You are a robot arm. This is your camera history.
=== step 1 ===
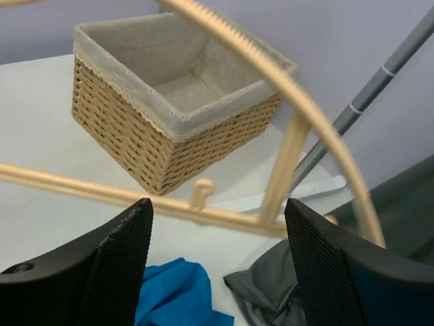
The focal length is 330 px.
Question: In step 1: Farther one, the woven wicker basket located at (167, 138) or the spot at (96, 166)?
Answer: the spot at (96, 166)

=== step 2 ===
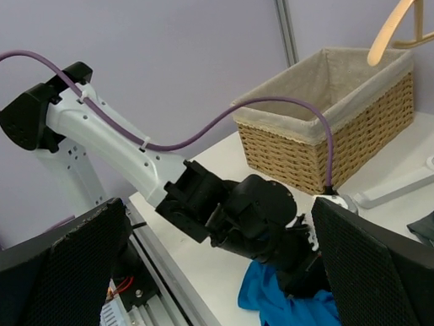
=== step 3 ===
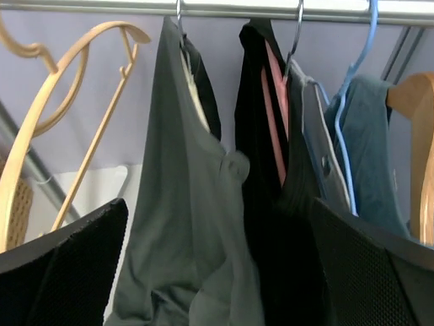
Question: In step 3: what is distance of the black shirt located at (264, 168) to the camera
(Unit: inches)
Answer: about 13.5 inches

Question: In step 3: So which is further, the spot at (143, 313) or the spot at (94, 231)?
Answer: the spot at (143, 313)

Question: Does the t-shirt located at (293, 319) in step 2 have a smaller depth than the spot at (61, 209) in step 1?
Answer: yes

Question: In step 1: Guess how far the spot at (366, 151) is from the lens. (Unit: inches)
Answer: about 26.7 inches

